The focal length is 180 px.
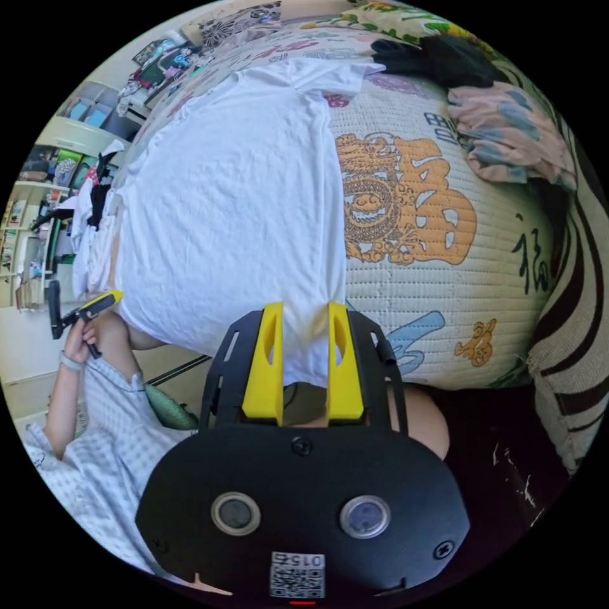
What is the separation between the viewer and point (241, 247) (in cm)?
19.4

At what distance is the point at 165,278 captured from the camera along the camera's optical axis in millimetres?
241

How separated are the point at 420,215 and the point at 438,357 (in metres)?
0.15

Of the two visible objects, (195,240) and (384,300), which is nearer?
(384,300)

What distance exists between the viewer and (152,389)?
30.6 centimetres

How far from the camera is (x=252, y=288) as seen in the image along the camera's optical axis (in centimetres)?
19.3

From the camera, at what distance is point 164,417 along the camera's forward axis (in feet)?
0.91

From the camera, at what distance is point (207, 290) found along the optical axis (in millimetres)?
213

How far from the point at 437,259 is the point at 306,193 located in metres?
0.15

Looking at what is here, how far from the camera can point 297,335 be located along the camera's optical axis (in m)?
0.18

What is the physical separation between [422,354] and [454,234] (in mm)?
132

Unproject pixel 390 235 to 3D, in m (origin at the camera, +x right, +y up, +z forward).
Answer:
(0.084, 0.074, 0.157)

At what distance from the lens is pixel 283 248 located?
181 millimetres

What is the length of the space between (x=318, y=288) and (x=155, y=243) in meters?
0.32

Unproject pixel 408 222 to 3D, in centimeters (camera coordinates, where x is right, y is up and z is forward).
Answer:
(10.4, 8.8, 15.1)

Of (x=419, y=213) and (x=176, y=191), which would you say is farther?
(x=176, y=191)

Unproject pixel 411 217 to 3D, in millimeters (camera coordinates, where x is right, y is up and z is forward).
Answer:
(108, 94, 150)

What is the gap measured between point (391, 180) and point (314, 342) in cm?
19.3

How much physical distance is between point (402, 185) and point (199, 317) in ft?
0.99

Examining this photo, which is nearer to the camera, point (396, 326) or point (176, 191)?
point (396, 326)

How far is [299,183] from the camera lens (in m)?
0.17
